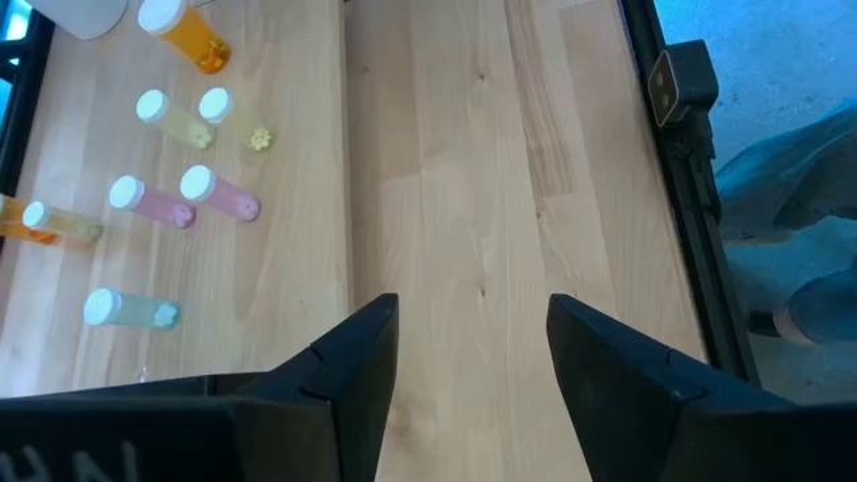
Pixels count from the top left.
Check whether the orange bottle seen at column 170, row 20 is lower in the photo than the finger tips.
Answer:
No.
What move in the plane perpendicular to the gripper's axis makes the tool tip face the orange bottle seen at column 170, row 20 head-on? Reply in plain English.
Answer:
Adjust 236 millimeters to the left and 111 millimeters up.
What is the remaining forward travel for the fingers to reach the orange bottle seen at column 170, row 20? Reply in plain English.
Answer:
314 millimeters forward.
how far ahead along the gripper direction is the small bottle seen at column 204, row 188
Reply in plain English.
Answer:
210 millimeters in the pointing direction.
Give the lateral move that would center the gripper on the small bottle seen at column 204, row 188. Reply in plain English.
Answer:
From here, 176 millimeters to the left.
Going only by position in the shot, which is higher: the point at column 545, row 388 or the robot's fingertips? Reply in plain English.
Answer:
The robot's fingertips are higher in the shot.
